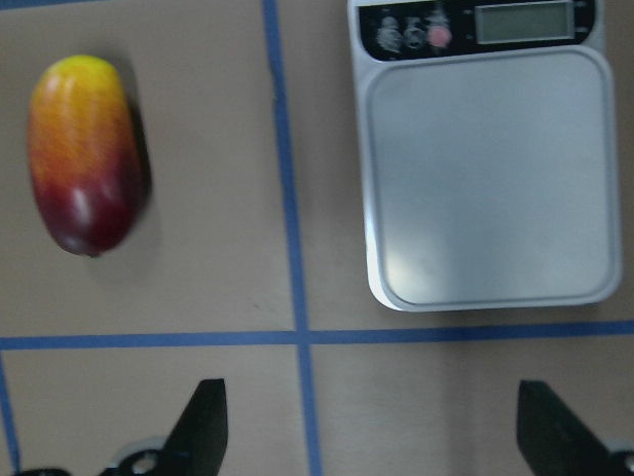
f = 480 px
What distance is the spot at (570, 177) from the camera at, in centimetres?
29.1 cm
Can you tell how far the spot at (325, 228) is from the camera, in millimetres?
329 mm
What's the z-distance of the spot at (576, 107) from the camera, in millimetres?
280 mm
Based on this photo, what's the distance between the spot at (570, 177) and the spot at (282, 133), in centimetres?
18.4 cm
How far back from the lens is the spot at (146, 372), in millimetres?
359 mm
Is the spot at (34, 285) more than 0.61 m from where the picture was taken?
no
